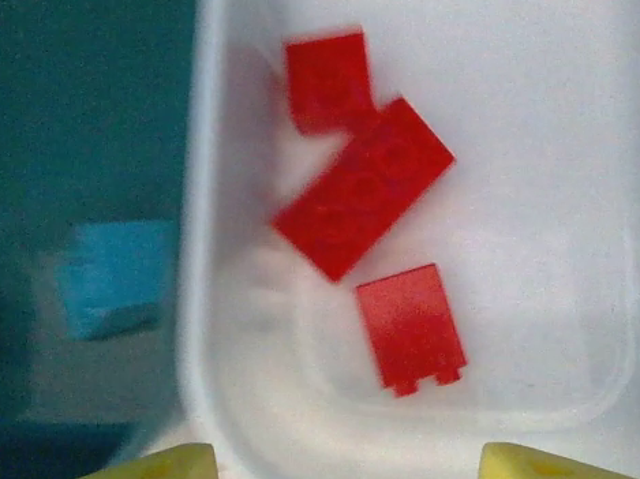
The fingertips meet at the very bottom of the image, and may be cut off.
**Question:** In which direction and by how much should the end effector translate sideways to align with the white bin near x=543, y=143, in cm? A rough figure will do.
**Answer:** Right by 8 centimeters

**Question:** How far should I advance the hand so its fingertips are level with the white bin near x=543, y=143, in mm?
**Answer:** 141 millimeters

